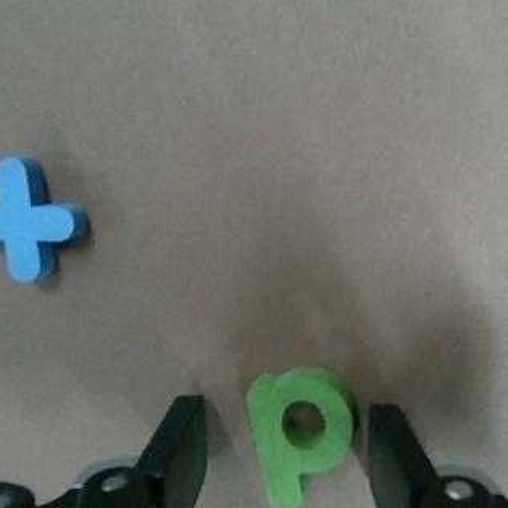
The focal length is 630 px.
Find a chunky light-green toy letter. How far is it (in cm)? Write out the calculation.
Pixel: (291, 452)
Endpoints: (256, 448), (353, 424)
Apparent size = √((353 − 256)² + (448 − 424)²) = 100 px
Real size ≈ 2.4 cm
Distance = focal length × real size ÷ apparent size = 630 × 2.4 ÷ 100 = 15.1 cm
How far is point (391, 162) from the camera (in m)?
0.146
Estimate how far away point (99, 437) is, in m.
0.161
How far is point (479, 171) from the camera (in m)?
0.144
